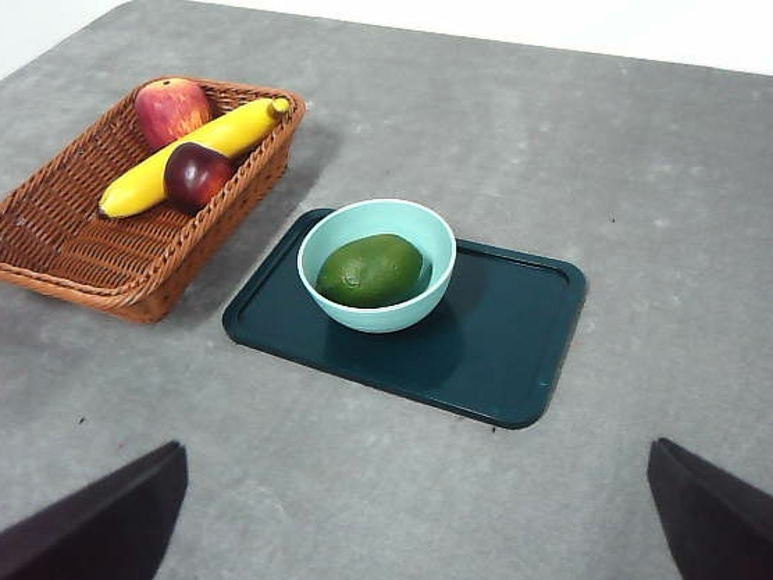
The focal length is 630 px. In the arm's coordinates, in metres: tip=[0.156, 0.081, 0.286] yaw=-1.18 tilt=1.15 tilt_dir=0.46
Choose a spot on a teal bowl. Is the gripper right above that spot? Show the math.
Teal bowl: pixel (335, 302)
Spot straight below the gripper: below the image
Error right in the image ~ -0.092 m
Error up in the image ~ 0.267 m
Image right, in the arm's axes = (cos(yaw), sin(yaw)) = (cos(-1.18), sin(-1.18)) = (0.381, -0.925)
Image up, in the arm's axes = (-sin(yaw), cos(yaw)) = (0.925, 0.381)
Move = error right * image right + error up * image up = -0.092 * (0.381, -0.925) + 0.267 * (0.925, 0.381) = (0.212, 0.187) m
Goal = tip + move = (0.156, 0.081) + (0.212, 0.187) = (0.368, 0.268) m
Length of the move = sqrt(0.212**2 + 0.187**2) = 0.283 m
Lined up (within 0.02 m)? 0.283 >= 0.02, so no
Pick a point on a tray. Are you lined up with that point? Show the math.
Tray: pixel (512, 351)
Spot straight below the gripper: below the image
Error right in the image ~ 0.036 m
Error up in the image ~ 0.243 m
Image right, in the arm's axes = (cos(yaw), sin(yaw)) = (cos(-1.18), sin(-1.18)) = (0.381, -0.925)
Image up, in the arm's axes = (-sin(yaw), cos(yaw)) = (0.925, 0.381)
Move = error right * image right + error up * image up = 0.036 * (0.381, -0.925) + 0.243 * (0.925, 0.381) = (0.238, 0.059) m
Goal = tip + move = (0.156, 0.081) + (0.238, 0.059) = (0.394, 0.140) m
Length of the move = sqrt(0.238**2 + 0.059**2) = 0.245 m
Lined up (within 0.02 m)? 0.245 >= 0.02, so no
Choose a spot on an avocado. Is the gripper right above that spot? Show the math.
Avocado: pixel (369, 269)
Spot straight below the gripper: below the image
Error right in the image ~ -0.065 m
Error up in the image ~ 0.284 m
Image right, in the arm's axes = (cos(yaw), sin(yaw)) = (cos(-1.18), sin(-1.18)) = (0.381, -0.925)
Image up, in the arm's axes = (-sin(yaw), cos(yaw)) = (0.925, 0.381)
Move = error right * image right + error up * image up = -0.065 * (0.381, -0.925) + 0.284 * (0.925, 0.381) = (0.238, 0.168) m
Goal = tip + move = (0.156, 0.081) + (0.238, 0.168) = (0.394, 0.249) m
Length of the move = sqrt(0.238**2 + 0.168**2) = 0.291 m
Lined up (within 0.02 m)? 0.291 >= 0.02, so no
